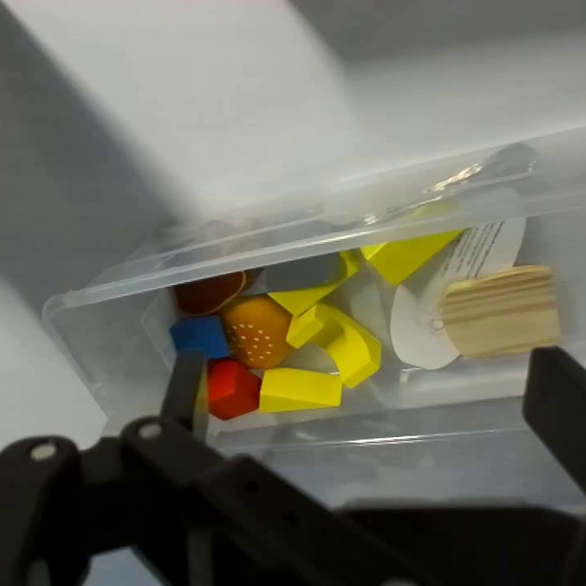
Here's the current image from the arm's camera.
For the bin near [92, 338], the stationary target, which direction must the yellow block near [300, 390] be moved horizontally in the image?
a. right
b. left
b
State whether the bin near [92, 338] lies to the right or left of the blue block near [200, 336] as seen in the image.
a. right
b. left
b
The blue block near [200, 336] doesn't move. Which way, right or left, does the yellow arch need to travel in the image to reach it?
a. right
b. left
b
